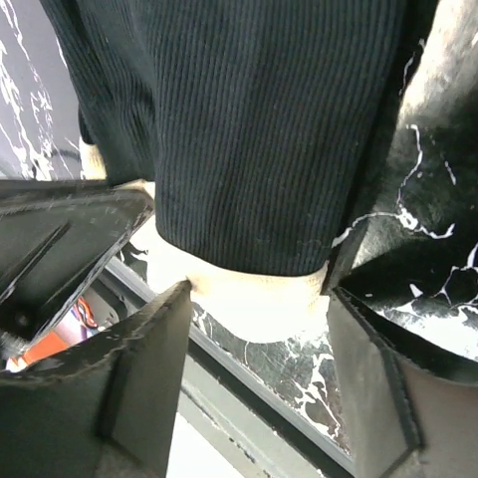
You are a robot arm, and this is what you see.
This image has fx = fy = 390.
Find the left/right offset of the black cloth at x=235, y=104 relative to the tips of the gripper. Reply in plain English. -> 0.2in to the left to line up with the black cloth.
From the tips of the fingers, how far forward along the approach axis is the black cloth? Reply in plain English. -> It's 0.7in.
